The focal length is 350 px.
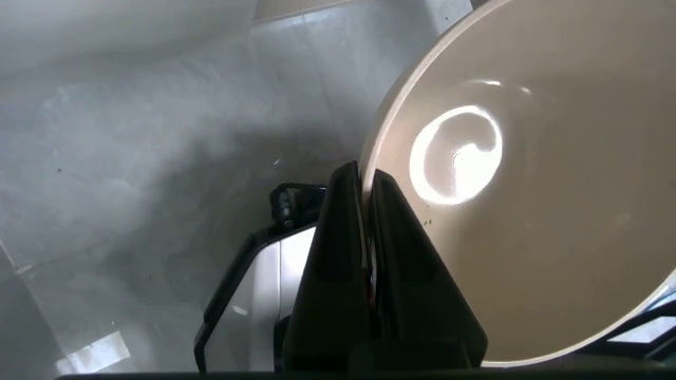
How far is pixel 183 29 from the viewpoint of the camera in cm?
35.2

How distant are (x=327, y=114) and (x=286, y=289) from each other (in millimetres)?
352

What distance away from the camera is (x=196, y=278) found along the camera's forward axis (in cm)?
63.2

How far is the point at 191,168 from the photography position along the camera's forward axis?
1.934ft

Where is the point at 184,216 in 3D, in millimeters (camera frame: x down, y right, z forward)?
(40, -261, 601)

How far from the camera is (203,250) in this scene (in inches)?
24.59

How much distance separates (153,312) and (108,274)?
0.10 meters

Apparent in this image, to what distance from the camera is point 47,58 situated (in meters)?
0.30

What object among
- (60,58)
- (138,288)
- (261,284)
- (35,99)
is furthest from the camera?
(138,288)

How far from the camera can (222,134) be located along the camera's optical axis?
0.59 meters

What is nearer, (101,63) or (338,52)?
(101,63)

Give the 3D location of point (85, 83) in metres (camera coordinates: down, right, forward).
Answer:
(-0.166, -0.377, 0.521)

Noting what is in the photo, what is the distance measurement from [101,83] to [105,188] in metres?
0.16

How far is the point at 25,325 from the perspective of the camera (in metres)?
0.53

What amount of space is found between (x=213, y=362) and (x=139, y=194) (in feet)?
1.00

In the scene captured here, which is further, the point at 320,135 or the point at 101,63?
the point at 320,135

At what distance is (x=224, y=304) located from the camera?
1.393 ft
